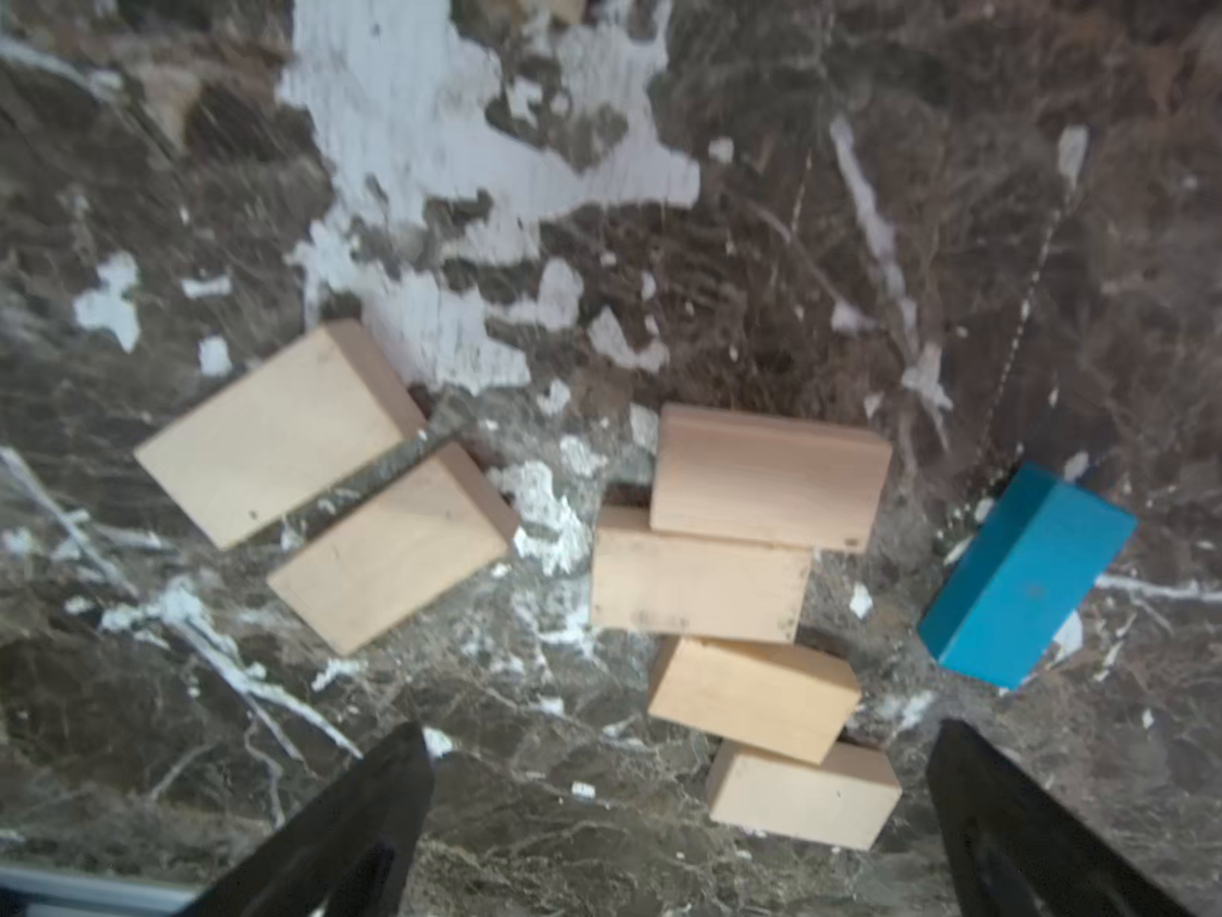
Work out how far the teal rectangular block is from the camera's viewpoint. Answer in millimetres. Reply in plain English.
The teal rectangular block sits 145 mm from the camera.
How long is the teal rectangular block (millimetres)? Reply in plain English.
The longest measurement of the teal rectangular block is around 60 mm.
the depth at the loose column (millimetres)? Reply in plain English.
The loose column lies at roughly 143 mm from the camera.
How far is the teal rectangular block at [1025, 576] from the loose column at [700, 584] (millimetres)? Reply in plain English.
The actual distance between the teal rectangular block and the loose column is close to 92 mm.
